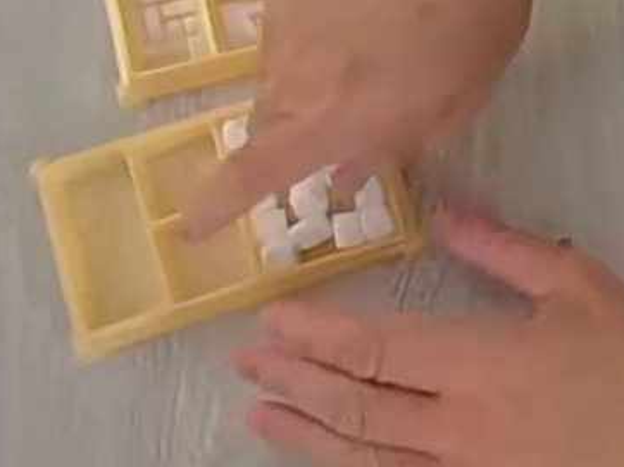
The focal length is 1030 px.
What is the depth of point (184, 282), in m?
0.387
